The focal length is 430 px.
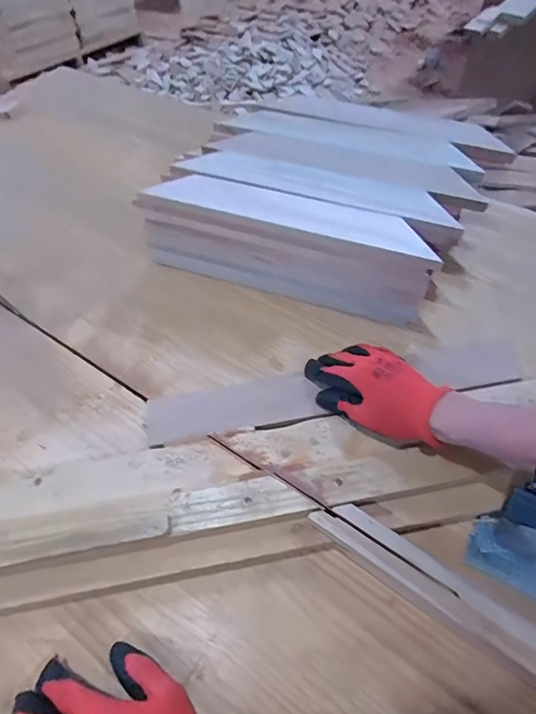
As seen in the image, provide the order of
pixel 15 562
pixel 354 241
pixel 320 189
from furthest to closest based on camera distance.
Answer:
1. pixel 320 189
2. pixel 354 241
3. pixel 15 562

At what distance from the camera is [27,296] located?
0.640 m

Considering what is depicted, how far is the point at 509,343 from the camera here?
562mm

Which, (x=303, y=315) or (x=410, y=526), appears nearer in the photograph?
(x=410, y=526)

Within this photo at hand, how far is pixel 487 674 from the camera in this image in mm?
368

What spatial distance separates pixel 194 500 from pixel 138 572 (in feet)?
0.269

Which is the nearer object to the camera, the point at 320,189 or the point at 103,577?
the point at 103,577

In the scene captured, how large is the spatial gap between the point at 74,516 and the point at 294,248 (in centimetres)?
39.2

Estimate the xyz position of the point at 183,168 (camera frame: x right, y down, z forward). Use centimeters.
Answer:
(-11.7, -26.1, 59.8)

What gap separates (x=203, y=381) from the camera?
1.808 feet

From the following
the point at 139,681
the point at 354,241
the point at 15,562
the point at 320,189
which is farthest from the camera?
the point at 320,189

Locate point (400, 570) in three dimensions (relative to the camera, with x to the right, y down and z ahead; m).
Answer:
(0.117, 0.189, 0.382)

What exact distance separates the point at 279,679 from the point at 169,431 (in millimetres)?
270

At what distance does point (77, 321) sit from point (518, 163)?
1.860 meters

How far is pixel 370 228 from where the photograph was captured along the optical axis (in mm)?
512

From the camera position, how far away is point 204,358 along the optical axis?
567 millimetres

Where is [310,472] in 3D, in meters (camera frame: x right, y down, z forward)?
(0.043, 0.117, 0.437)

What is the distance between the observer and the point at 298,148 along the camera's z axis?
62.0cm

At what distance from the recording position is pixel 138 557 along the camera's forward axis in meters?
0.414

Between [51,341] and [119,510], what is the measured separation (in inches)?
11.39

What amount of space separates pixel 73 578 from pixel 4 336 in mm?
370

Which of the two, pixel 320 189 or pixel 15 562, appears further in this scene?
pixel 320 189

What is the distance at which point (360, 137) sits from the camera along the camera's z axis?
2.007 ft
